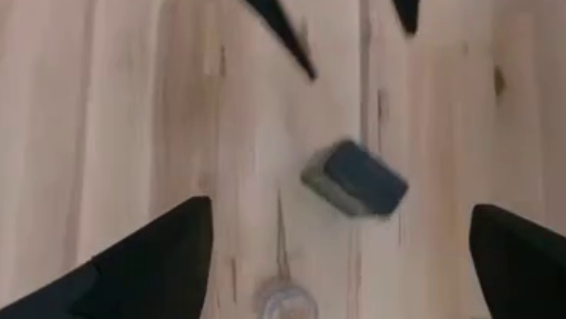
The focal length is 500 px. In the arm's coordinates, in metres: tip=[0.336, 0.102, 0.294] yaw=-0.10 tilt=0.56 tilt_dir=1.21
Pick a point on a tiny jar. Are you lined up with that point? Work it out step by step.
Tiny jar: pixel (286, 312)
Going straight down, the gripper lands at: (251, 227)
Error right in the image ≈ 0.022 m
Error up in the image ≈ -0.057 m
Image right, in the arm's axes = (cos(yaw), sin(yaw)) = (cos(-0.10), sin(-0.10)) = (0.995, -0.100)
Image up, in the arm's axes = (-sin(yaw), cos(yaw)) = (0.100, 0.995)
Move = error right × image right + error up × image up = 0.022 × (0.995, -0.100) + (-0.057) × (0.100, 0.995) = (0.016, -0.059) m
New position = tip + move = (0.336, 0.102) + (0.016, -0.059) = (0.352, 0.043) m
Length of the move = √(0.016² + (-0.059)²) = 0.061 m
Lined up (within 0.02 m)? 0.061 ≥ 0.02, so no
